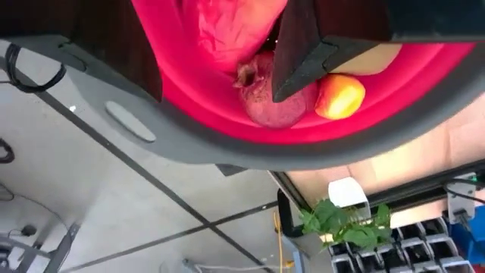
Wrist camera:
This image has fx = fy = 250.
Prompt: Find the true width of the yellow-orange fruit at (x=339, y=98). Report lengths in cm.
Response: ~2.7 cm.

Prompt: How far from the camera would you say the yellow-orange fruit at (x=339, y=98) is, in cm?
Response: ~14.5 cm.

